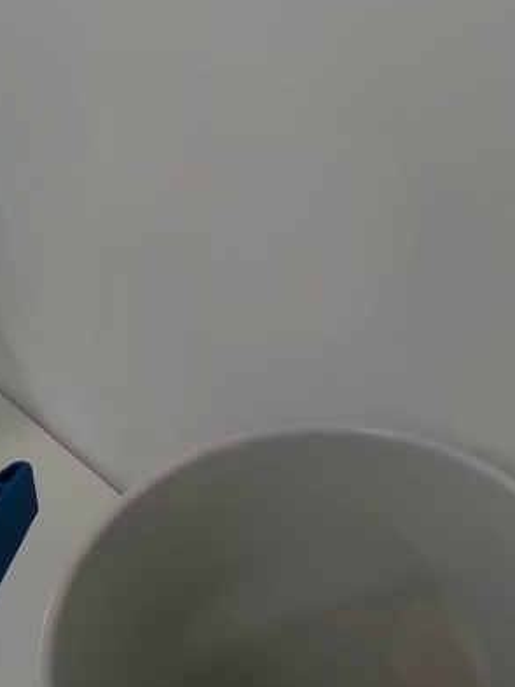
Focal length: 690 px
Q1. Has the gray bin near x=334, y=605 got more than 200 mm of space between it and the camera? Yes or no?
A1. Yes.

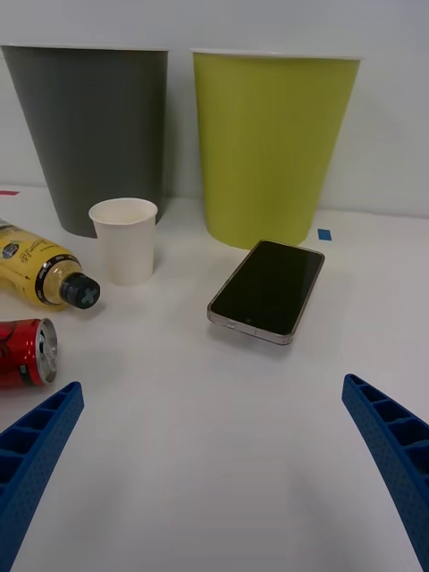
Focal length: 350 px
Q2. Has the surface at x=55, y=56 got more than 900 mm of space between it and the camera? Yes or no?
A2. No.

